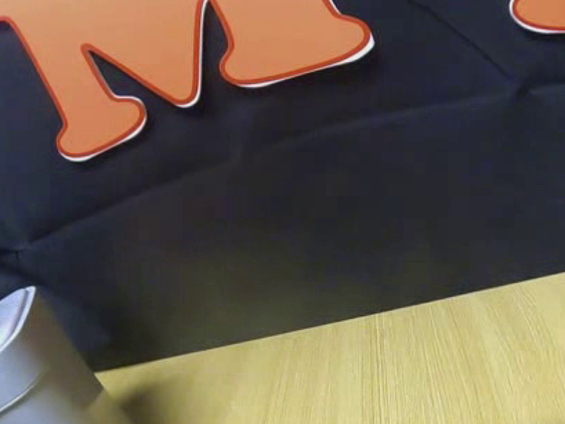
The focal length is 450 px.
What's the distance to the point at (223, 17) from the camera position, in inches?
~15.3 inches
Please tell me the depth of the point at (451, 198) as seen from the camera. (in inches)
~18.1 inches
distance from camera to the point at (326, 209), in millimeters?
~483 millimeters
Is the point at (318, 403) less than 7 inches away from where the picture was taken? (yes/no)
no
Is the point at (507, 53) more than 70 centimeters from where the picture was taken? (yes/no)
no
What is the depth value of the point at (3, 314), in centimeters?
~36.0 centimeters
